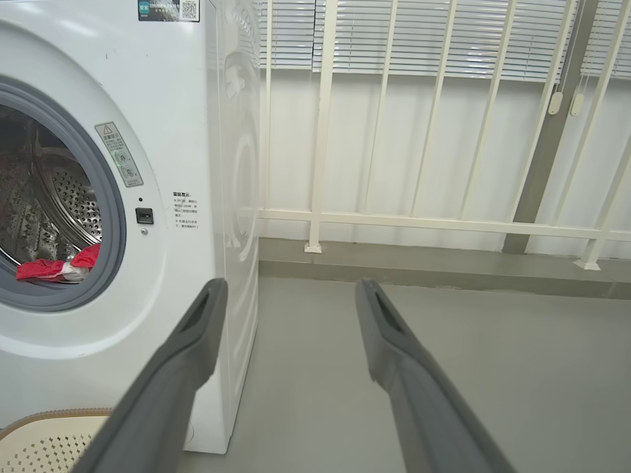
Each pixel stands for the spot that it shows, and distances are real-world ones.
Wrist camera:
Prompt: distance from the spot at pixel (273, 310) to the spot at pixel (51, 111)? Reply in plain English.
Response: The distance from the spot at pixel (273, 310) to the spot at pixel (51, 111) is 876 millimetres.

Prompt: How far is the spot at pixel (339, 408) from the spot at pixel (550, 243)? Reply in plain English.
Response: In the real scene, the spot at pixel (339, 408) and the spot at pixel (550, 243) are separated by 1414 millimetres, point to point.

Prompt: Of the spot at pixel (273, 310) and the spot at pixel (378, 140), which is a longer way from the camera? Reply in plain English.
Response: Of the spot at pixel (273, 310) and the spot at pixel (378, 140), the one farther from the camera is the spot at pixel (378, 140).

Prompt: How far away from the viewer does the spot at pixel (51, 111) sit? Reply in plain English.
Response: The camera's distance to the spot at pixel (51, 111) comes out to 385 millimetres.

